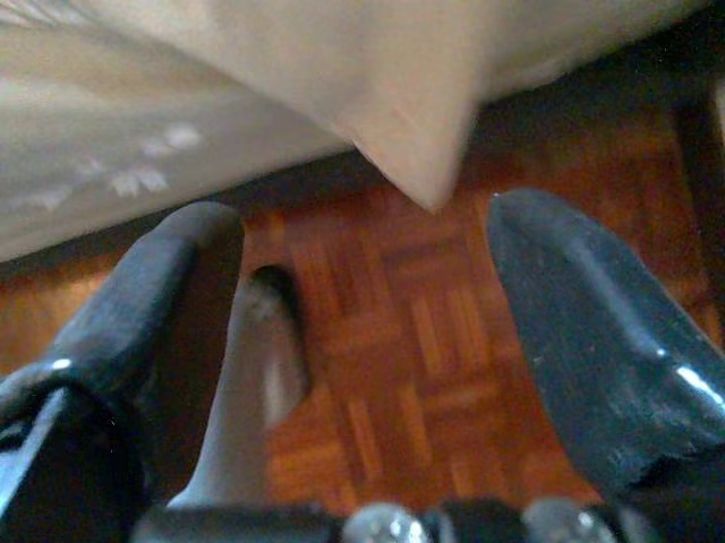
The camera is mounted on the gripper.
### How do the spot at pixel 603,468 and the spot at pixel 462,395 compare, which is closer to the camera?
the spot at pixel 603,468

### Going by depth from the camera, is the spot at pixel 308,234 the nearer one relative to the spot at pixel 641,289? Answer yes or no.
no

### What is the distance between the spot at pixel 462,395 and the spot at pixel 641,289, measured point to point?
26.3 in

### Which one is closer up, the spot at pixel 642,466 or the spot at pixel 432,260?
the spot at pixel 642,466

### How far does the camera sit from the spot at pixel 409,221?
25.7 in

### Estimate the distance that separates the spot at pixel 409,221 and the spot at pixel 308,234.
5.7 in

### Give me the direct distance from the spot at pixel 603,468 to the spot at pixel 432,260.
23.7 in

